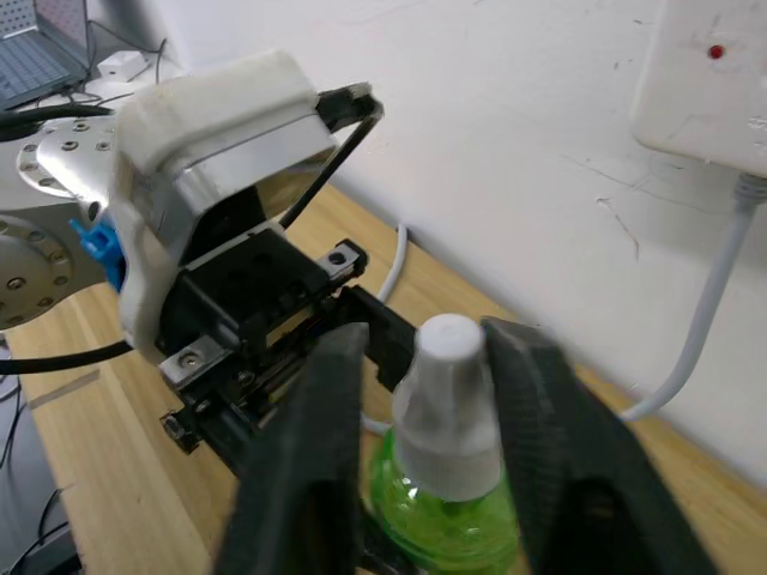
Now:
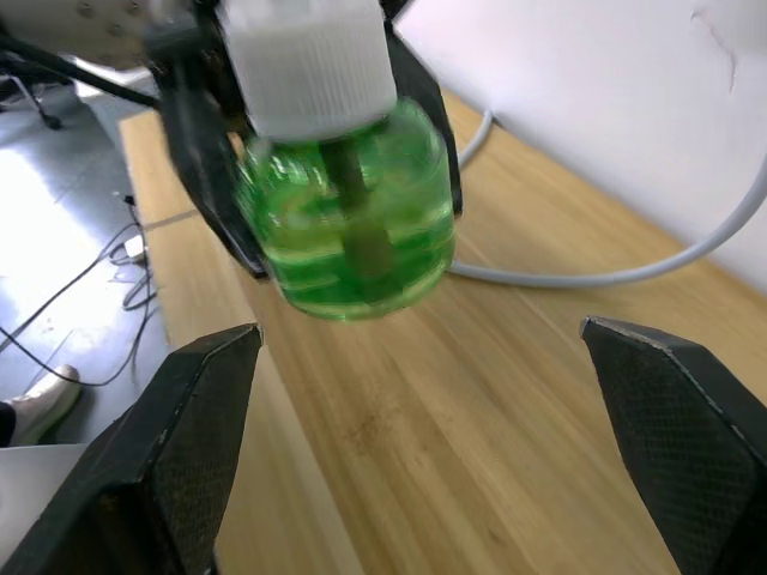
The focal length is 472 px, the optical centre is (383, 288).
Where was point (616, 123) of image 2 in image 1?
[530, 262]
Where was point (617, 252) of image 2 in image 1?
hidden
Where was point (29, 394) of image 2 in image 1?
out of view
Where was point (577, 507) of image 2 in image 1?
out of view
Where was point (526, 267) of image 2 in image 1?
hidden
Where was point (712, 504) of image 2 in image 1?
on the gripper
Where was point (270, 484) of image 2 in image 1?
out of view
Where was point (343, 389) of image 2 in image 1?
out of view
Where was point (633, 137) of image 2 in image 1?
[547, 277]
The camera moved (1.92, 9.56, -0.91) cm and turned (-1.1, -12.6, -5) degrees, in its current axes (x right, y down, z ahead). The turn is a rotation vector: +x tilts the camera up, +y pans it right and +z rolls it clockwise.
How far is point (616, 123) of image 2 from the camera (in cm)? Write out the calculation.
In image 1: (530, 262)
Lens distortion: small
With the camera's turn undone = (530, 262) rotated by (1.1, 12.6, 5) degrees = (657, 269)
Disparity in y = 269 - 123 = 146 px
Pixels from centre = 269 - 288 = -19 px
Depth = (focal length * move down - pixels from centre * move ahead) / disparity = (472 * 9.56 - (-19) * (-0.91)) / 146 = (4512.32 - 17.29) / 146 = 4495.03 / 146 = 30.8 cm
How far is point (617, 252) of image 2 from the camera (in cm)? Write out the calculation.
In image 1: hidden, so can't triangulate
Estimated depth ~ 27.2 cm
